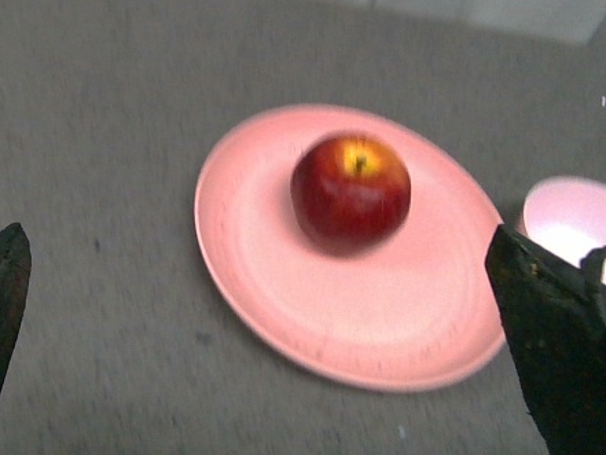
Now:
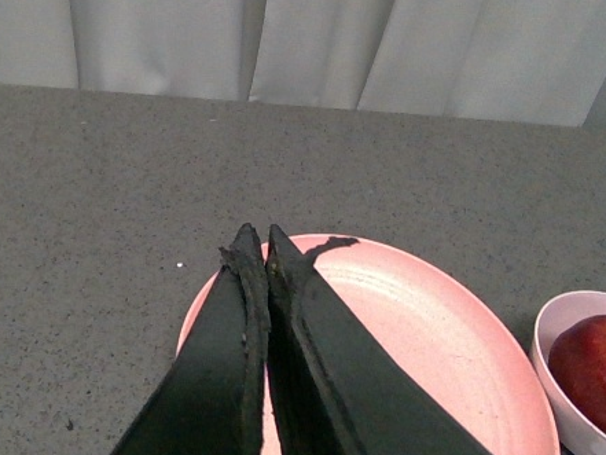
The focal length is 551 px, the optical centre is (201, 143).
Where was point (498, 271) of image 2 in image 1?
[487, 159]
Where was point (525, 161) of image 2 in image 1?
[527, 69]
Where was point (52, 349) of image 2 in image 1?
[81, 184]
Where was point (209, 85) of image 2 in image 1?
out of view
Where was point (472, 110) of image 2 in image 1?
[483, 17]
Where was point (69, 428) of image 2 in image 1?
[96, 245]
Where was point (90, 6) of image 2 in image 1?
out of view
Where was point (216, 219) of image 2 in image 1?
[232, 90]
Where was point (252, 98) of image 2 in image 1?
out of view
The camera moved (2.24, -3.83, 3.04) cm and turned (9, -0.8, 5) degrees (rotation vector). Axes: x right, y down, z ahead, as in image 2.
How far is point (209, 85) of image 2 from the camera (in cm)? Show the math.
Match in image 1: out of view, so can't triangulate
Estimated depth ≈ 63.3 cm
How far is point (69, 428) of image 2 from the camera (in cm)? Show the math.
Match in image 1: (96, 245)
Lens distortion: small
Without the rotation = (96, 245) rotated by (-9, 0.8, -5) degrees = (113, 346)
Shift in y = 346 - 428 = -82 px
Pixels from centre = 346 - 143 = 203 px
Depth = (focal length · move down - pixels from centre · move ahead) / shift = (551 · (-3.83) - 203 · 3.04) / (-82) = (-2110.33 - 617.12) / (-82) = -2727.45 / (-82) = 33.3 cm
